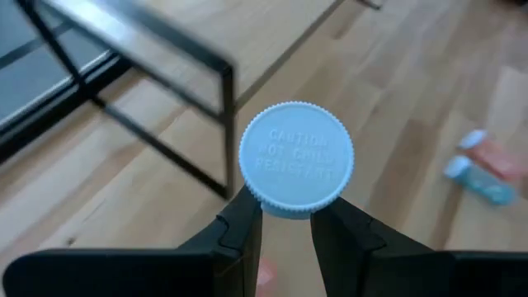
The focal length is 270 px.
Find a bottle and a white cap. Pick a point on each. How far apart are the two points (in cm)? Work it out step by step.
Bottle: at (463, 170), depth ≈ 28.6 cm
White cap: at (475, 136), depth ≈ 30.8 cm
Offset in the image plane ≈ 4.9 cm
Depth offset = 30.8 − 28.6 = 2.2 cm
Distance = √(offset in the image plane² + depth offset²) = √(4.9² + 2.2²) = 5.4 cm
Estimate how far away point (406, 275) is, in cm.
4.7
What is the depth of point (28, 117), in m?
0.28
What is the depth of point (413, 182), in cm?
29.3
